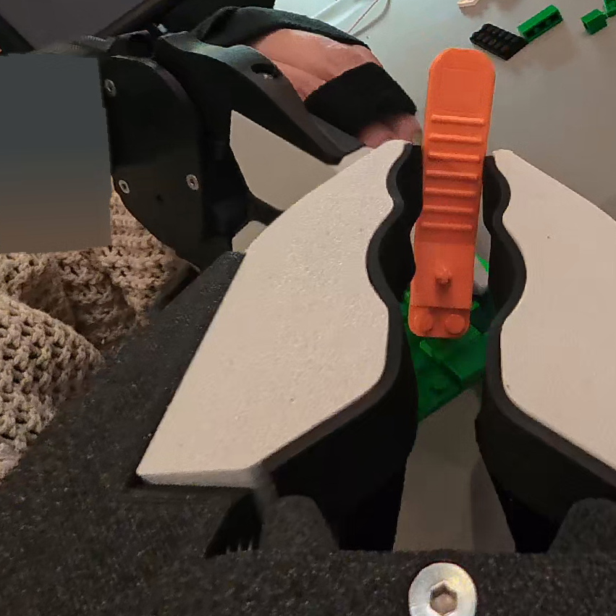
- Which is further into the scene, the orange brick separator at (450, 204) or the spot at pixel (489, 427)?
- The orange brick separator at (450, 204).
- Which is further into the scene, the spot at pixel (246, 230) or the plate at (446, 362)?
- The spot at pixel (246, 230).
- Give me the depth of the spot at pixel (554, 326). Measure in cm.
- 7.7cm.
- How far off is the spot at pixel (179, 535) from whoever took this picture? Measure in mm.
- 67mm.
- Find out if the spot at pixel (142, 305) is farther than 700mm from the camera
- No.
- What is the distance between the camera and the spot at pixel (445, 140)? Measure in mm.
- 131mm.
